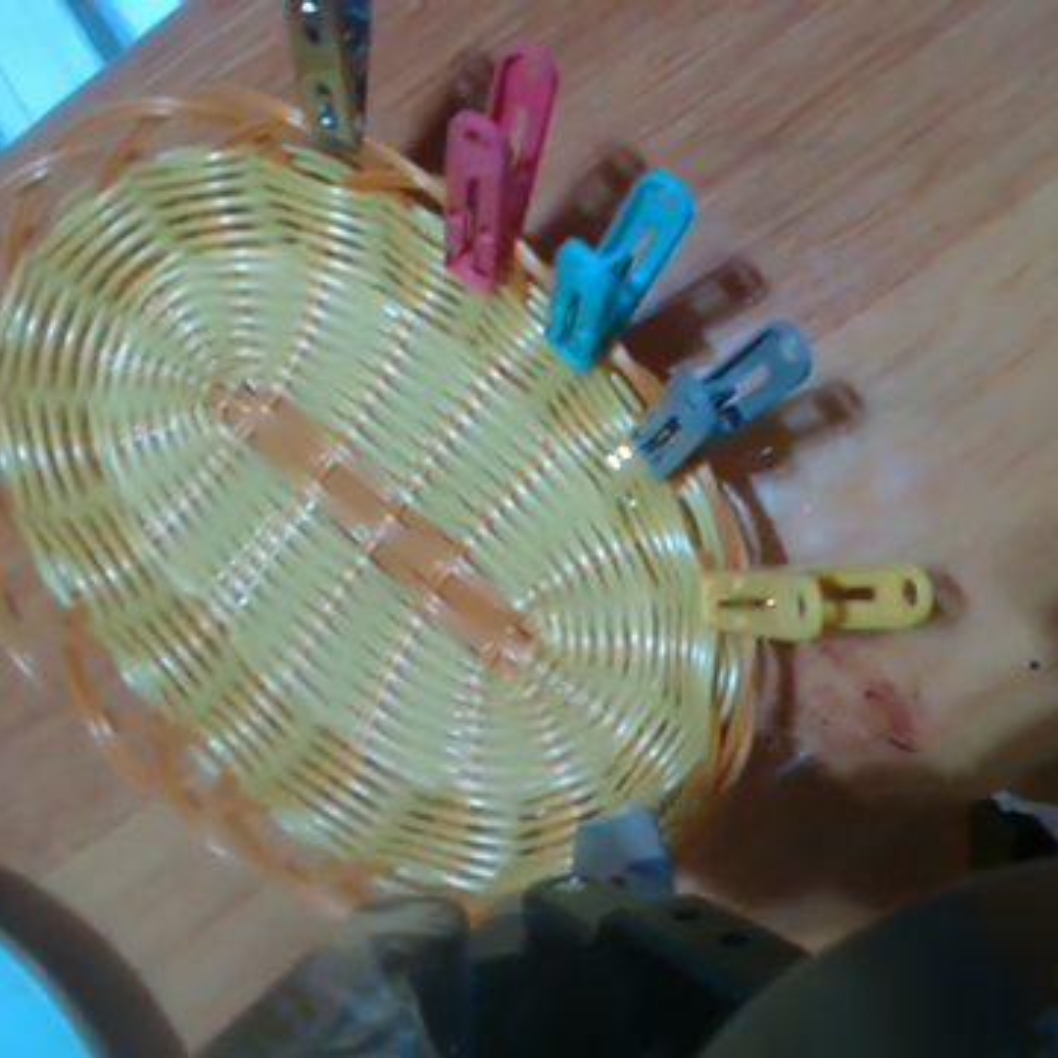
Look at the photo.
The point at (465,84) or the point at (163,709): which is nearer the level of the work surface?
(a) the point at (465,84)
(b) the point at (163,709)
(a) the point at (465,84)

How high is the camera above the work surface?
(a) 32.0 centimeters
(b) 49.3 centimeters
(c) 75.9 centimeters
(a) 32.0 centimeters

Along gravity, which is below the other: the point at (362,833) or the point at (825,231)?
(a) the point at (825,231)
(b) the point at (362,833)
(a) the point at (825,231)

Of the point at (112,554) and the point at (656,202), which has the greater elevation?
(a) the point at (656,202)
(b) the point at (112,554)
(a) the point at (656,202)

